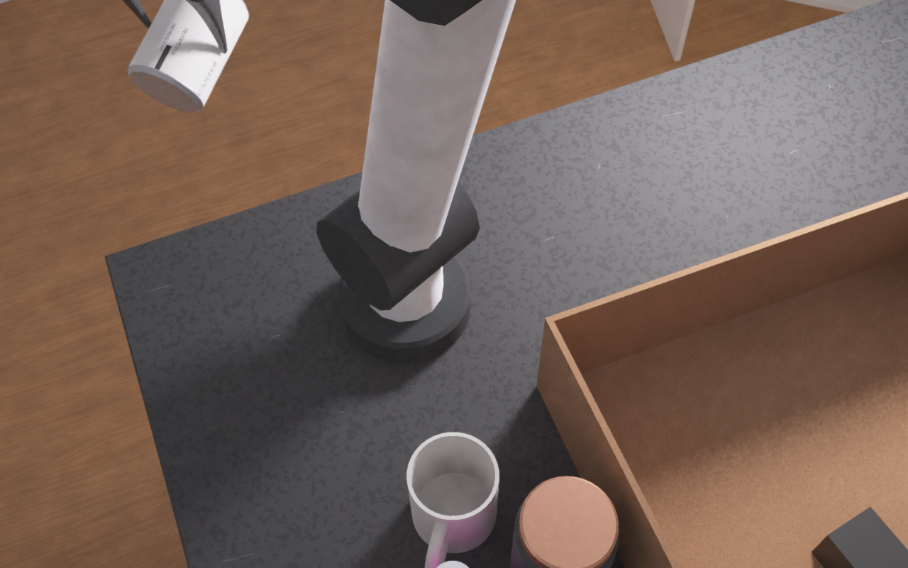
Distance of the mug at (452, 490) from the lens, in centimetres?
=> 82.1 cm
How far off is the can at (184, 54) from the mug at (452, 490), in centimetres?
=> 45.4 cm
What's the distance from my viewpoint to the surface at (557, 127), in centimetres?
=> 104.2 cm
